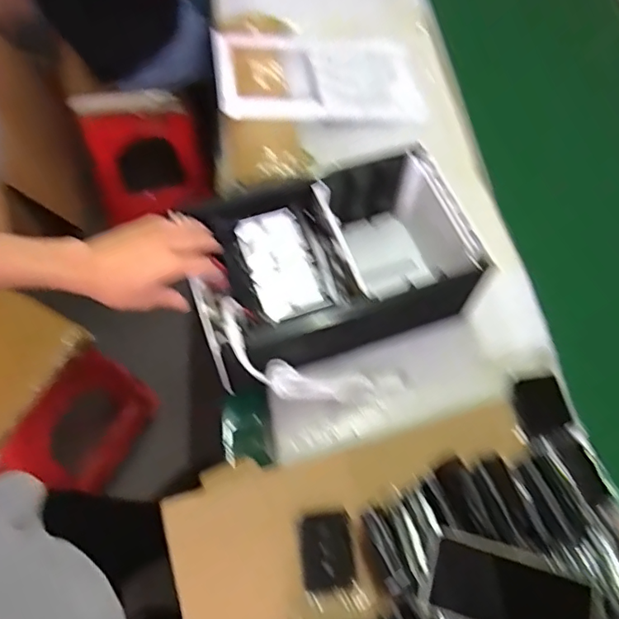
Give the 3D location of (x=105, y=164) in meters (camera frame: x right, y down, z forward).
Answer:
(-0.558, -0.396, 1.471)

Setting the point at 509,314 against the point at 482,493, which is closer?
the point at 482,493

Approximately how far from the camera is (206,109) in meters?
1.43

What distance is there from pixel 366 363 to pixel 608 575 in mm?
351

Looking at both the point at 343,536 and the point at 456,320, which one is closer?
the point at 343,536

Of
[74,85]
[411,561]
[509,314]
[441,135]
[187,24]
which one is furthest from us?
[74,85]

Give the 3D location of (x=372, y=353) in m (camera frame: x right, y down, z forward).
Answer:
(0.086, 0.060, 0.730)

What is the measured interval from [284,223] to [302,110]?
0.31 metres

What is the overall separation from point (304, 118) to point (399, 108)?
180 millimetres

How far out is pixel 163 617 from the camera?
0.90 metres

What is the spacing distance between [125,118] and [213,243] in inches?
36.92

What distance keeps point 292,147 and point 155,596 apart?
77.4cm

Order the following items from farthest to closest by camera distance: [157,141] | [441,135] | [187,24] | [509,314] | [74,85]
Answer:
1. [74,85]
2. [157,141]
3. [187,24]
4. [441,135]
5. [509,314]

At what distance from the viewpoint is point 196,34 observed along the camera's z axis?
1.34 meters

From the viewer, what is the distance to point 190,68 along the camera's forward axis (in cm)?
138.0

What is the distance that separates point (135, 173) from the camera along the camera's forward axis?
1510 millimetres

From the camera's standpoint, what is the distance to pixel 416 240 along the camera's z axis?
0.81m

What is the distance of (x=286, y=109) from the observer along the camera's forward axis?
900 mm

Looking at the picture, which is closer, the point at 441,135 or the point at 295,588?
the point at 295,588

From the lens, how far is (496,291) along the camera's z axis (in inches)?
29.39

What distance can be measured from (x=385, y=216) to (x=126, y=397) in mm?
828

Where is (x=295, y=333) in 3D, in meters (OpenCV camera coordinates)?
(-0.016, 0.027, 0.607)

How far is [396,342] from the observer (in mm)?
739
